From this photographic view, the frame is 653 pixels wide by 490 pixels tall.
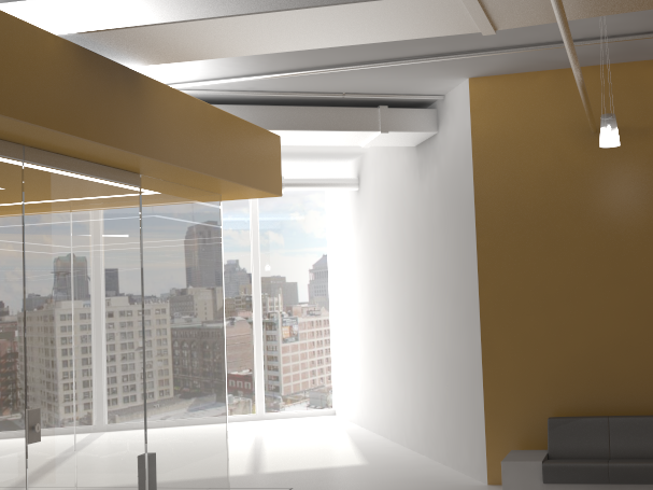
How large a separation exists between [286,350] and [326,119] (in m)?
7.55

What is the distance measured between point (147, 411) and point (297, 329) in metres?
9.41

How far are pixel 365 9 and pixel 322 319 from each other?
39.7 ft

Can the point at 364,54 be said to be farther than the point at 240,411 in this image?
No

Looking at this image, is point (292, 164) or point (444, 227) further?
point (292, 164)

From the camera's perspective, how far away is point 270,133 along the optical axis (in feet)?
35.2

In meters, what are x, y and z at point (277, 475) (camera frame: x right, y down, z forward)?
(-0.59, 2.80, 11.67)

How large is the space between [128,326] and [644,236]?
535 centimetres

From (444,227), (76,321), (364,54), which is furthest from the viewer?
(444,227)

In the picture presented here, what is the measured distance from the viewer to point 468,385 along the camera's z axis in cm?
1083

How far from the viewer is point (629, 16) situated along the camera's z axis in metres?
8.45

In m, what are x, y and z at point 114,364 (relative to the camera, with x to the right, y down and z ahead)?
(-1.81, 1.03, 8.36)

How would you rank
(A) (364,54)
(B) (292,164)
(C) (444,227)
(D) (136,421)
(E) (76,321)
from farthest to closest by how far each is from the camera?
(B) (292,164) > (C) (444,227) > (A) (364,54) > (D) (136,421) > (E) (76,321)

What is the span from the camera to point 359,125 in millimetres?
11528

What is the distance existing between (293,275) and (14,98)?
39.3 feet

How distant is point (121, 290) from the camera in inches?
336

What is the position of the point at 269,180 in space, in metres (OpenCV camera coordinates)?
(-0.62, -0.71, 10.62)

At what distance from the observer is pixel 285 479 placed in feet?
37.2

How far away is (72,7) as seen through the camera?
7.14 m

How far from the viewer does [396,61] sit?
383 inches

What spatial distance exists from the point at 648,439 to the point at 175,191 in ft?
17.5

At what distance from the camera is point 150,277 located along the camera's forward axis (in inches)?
355

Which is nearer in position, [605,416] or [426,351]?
[605,416]
